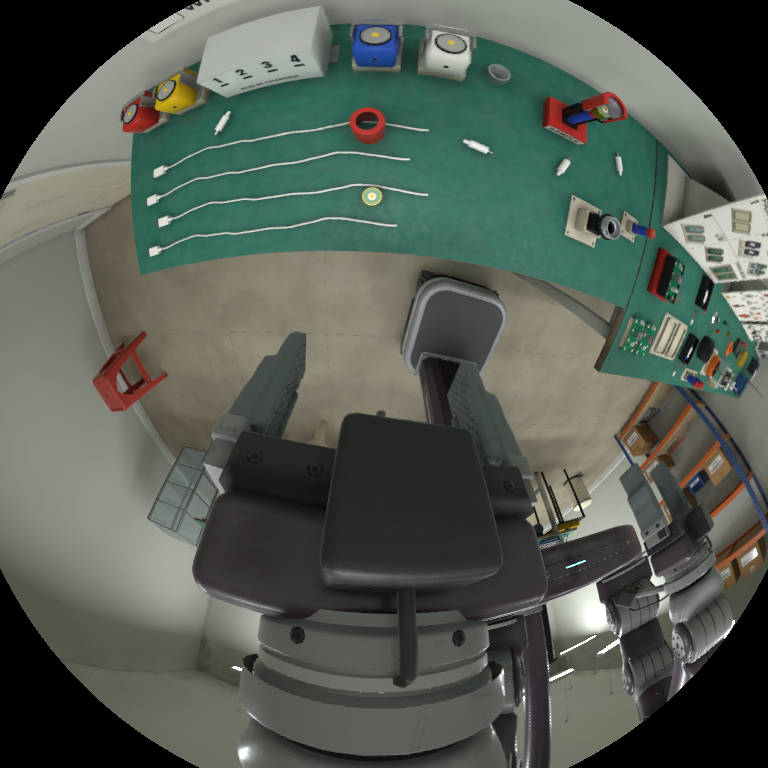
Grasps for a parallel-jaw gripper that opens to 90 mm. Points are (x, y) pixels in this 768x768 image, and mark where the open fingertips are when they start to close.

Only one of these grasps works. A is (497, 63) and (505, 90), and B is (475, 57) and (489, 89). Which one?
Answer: A

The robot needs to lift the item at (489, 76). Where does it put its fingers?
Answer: [[491, 61], [500, 91]]

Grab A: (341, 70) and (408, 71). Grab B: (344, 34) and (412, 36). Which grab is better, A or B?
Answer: B

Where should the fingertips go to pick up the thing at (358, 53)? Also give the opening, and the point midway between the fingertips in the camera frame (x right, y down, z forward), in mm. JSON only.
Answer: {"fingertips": [[344, 45], [409, 45]], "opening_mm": 83, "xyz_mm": [-9, -430, 109]}

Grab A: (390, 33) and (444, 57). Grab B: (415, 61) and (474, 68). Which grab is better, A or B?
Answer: B

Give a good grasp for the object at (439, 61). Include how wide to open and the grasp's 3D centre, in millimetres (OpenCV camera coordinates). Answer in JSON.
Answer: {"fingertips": [[414, 46], [477, 58]], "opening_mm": 84, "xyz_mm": [80, -425, 112]}

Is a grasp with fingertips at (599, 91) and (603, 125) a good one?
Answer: Yes

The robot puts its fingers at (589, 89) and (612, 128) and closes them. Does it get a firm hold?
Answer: Yes

